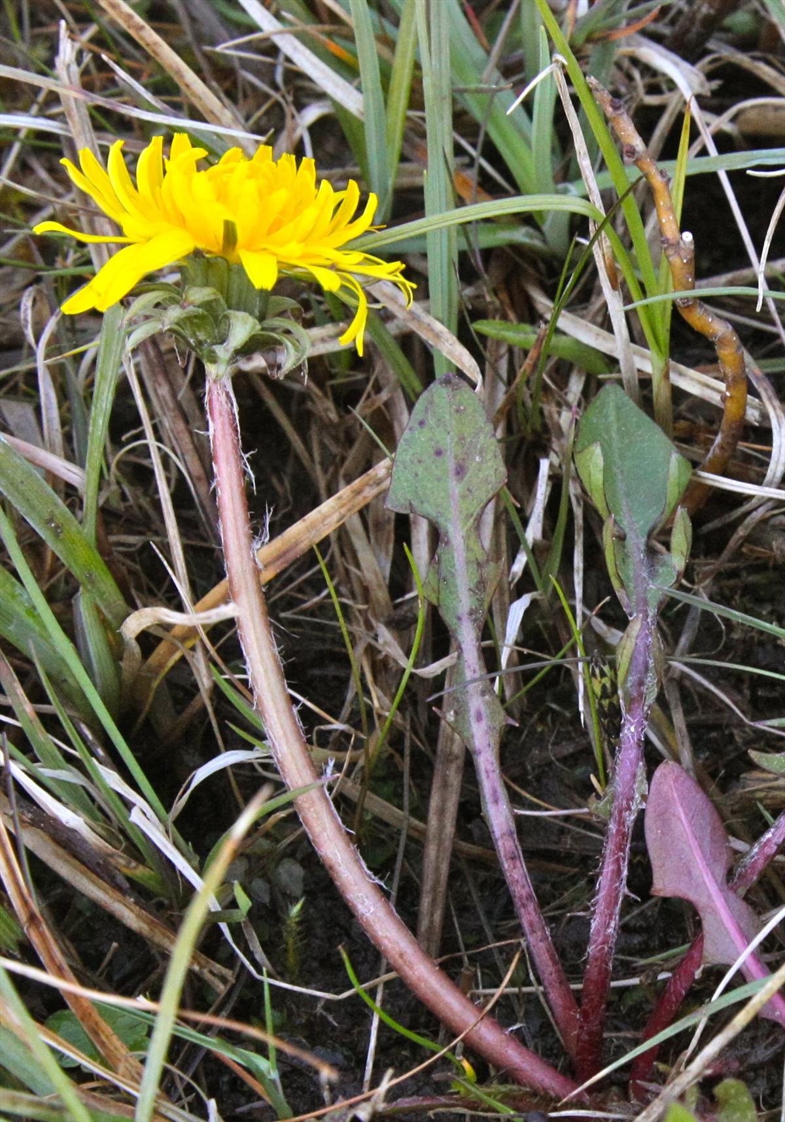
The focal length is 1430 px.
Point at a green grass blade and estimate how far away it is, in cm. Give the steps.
Position in the image: (475, 217)
Endpoints: (349, 244), (592, 203)
Apparent span = √((592 − 349)² + (244 − 203)²) = 246 px
Actual span ≈ 2.4 cm
Depth = focal length × actual span / apparent span = 1430 × 2.4 / 246 = 14.0 cm
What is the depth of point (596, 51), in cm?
16.2
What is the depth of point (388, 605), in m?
0.155
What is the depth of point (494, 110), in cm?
16.0
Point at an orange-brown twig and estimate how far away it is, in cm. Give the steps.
Position in the image: (689, 306)
Endpoints: (591, 78), (722, 471)
Apparent span = √((722 − 591)² + (471 − 78)²) = 414 px
Actual span ≈ 4.1 cm
Depth = focal length × actual span / apparent span = 1430 × 4.1 / 414 = 14.2 cm
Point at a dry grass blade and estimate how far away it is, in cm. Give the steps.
Position in the image: (269, 565)
Endpoints: (135, 687), (391, 462)
Apparent span = √((391 − 135)² + (687 − 462)²) = 341 px
Actual span ≈ 3.5 cm
Depth = focal length × actual span / apparent span = 1430 × 3.5 / 341 = 14.7 cm
